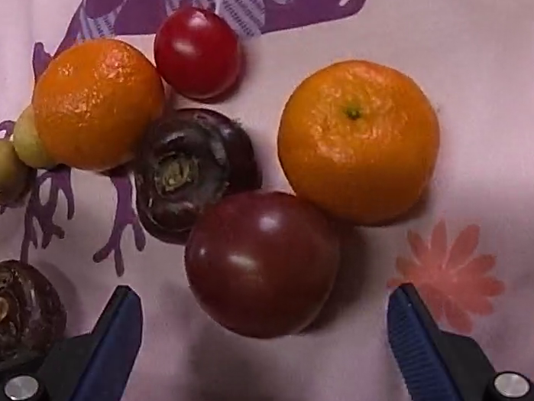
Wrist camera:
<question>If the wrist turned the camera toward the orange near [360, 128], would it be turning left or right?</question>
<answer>Right.</answer>
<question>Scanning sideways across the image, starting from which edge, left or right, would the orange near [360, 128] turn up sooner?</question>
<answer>Right.</answer>
